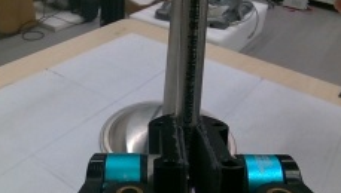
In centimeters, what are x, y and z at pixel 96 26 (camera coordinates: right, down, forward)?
(-54.3, -51.0, 238.1)

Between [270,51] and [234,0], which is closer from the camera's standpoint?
[234,0]

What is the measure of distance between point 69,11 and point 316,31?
78.29 inches

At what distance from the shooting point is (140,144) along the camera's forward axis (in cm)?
34.0

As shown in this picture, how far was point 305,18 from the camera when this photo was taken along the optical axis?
305.8 cm

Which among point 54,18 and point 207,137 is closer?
point 207,137

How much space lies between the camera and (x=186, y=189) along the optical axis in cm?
7.9

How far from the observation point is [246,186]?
3.03 inches

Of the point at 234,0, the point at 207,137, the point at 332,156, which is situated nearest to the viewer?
the point at 207,137

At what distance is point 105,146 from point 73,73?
17.2 cm

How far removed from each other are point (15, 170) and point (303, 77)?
0.47 meters

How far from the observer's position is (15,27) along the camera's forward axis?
7.073ft

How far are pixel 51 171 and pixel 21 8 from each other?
2138mm

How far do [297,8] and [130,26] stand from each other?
2.95 metres

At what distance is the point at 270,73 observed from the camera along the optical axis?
56.5 cm

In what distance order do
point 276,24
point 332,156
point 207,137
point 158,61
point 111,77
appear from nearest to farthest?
point 207,137 < point 332,156 < point 111,77 < point 158,61 < point 276,24

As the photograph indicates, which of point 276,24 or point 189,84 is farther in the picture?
point 276,24

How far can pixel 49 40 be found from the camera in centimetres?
211.6

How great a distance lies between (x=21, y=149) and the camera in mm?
322

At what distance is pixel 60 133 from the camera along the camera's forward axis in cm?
35.0

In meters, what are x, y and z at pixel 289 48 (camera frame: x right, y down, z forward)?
(0.852, -0.342, 2.410)

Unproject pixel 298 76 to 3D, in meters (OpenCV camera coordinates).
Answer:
(0.216, -0.033, 0.565)

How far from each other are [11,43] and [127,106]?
1905 millimetres
